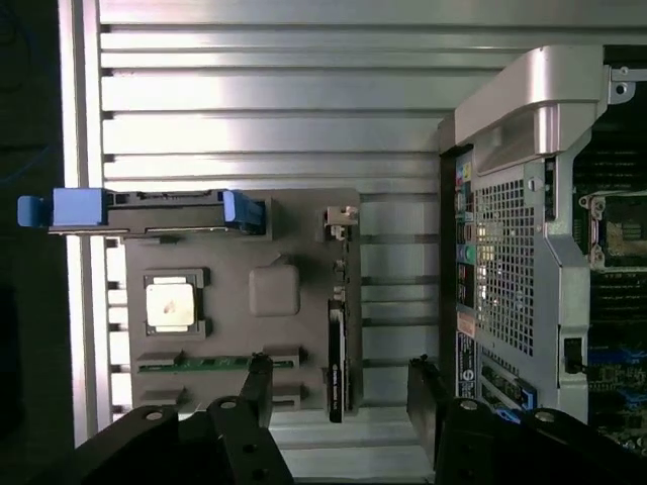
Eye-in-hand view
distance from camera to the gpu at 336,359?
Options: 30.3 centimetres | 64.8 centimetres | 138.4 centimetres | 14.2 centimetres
30.3 centimetres
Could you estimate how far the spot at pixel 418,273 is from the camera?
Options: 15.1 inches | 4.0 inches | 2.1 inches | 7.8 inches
15.1 inches
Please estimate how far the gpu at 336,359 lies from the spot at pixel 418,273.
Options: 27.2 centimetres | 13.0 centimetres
13.0 centimetres
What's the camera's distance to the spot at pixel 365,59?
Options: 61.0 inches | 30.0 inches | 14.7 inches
14.7 inches
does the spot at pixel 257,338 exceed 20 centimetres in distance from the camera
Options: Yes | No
Yes
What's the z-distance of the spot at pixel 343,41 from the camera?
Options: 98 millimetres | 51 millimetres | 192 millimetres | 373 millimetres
373 millimetres
